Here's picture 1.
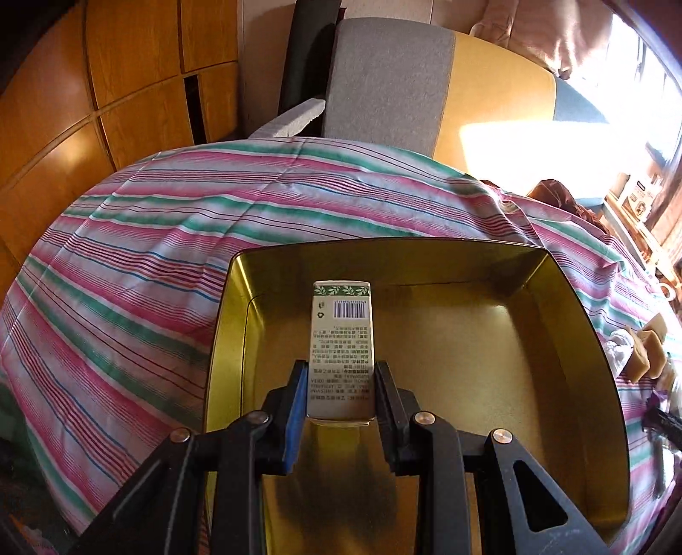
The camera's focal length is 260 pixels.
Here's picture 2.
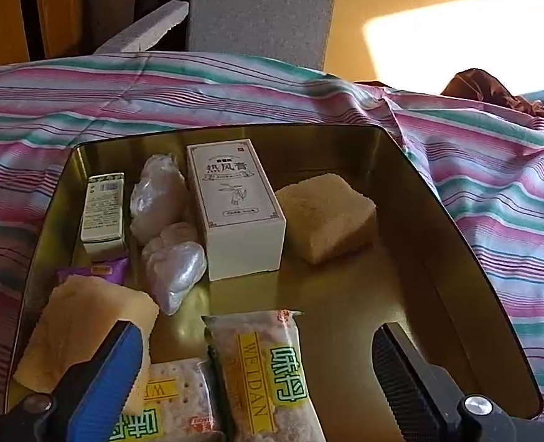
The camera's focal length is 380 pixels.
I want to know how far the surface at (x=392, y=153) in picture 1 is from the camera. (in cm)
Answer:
~33.7 cm
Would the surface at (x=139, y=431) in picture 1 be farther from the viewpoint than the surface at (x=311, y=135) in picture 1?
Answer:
no
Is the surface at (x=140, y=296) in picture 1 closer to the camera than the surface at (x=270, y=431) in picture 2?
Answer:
no
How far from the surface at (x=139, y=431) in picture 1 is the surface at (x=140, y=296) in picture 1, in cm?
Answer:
~12.9 cm
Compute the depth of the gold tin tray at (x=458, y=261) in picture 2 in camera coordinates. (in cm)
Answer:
~24.4 cm
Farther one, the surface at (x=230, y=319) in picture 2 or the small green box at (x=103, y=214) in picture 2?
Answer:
the small green box at (x=103, y=214) in picture 2
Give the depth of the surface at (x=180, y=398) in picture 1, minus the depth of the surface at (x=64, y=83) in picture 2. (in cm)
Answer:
-31.7 cm
